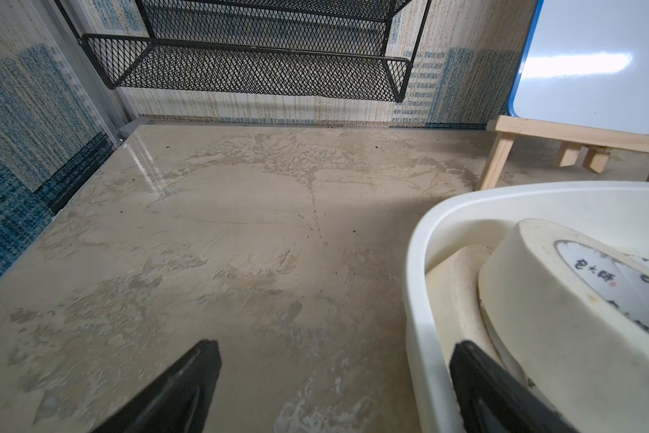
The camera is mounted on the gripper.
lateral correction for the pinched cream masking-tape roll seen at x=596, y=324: Right.
